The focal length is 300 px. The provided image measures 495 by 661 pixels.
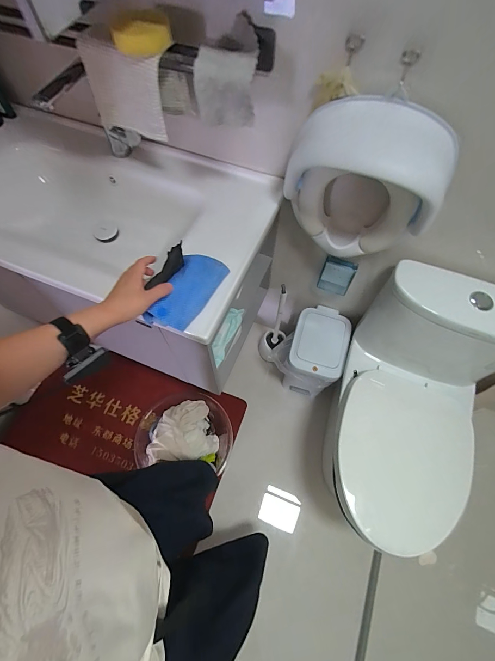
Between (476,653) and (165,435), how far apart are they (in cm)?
169.4

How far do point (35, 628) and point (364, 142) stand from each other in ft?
2.465

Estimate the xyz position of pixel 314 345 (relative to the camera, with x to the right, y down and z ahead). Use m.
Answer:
(0.230, 0.051, 1.039)

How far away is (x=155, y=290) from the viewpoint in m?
0.516

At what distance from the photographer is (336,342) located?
1035 mm

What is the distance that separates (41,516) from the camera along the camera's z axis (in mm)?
226

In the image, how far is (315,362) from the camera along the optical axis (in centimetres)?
101.1

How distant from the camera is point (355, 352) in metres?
1.007

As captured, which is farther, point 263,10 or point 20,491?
point 263,10

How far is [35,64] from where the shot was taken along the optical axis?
2.095ft

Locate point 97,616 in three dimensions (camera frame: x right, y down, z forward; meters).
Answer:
(-0.113, 0.216, 0.230)

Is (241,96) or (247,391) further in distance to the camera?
(247,391)

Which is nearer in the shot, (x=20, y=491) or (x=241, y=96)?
(x=20, y=491)

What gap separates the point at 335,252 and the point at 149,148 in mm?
541

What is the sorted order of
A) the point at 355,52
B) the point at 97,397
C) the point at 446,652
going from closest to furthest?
the point at 355,52 < the point at 97,397 < the point at 446,652

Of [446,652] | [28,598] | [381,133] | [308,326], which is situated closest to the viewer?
[28,598]

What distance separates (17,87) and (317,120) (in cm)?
72.6

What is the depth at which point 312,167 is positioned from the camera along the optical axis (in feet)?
2.006

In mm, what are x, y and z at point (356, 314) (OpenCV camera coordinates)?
(381, -54, 1058)

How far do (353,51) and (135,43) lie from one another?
1.218ft

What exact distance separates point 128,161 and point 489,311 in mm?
958

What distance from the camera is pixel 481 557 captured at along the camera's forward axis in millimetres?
1557

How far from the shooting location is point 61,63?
0.609m
